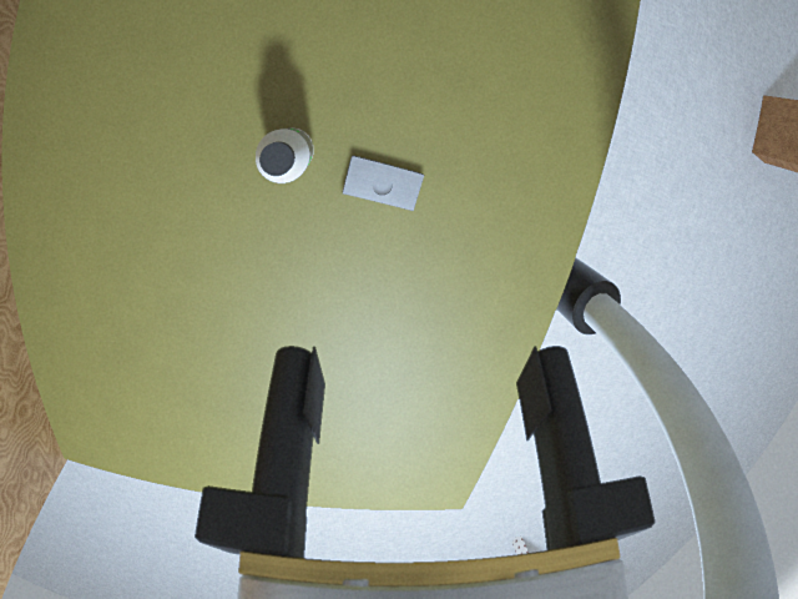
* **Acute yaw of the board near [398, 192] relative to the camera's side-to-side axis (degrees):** 16°
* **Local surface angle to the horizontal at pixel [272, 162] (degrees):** 0°
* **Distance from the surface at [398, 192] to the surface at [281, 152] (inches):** 6 in
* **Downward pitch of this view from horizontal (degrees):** 63°
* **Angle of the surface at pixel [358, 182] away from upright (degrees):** 90°
